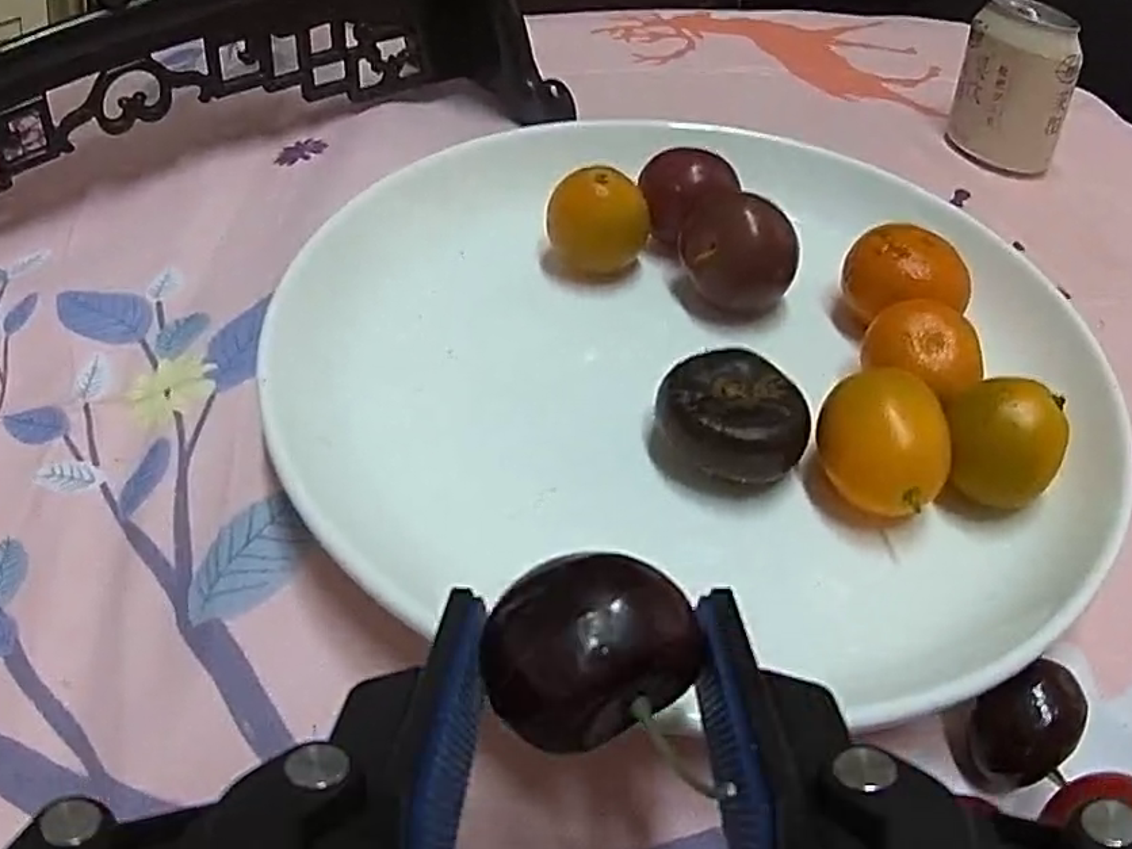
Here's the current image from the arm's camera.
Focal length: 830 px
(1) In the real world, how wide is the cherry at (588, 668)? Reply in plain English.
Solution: Just about 3.0 centimetres.
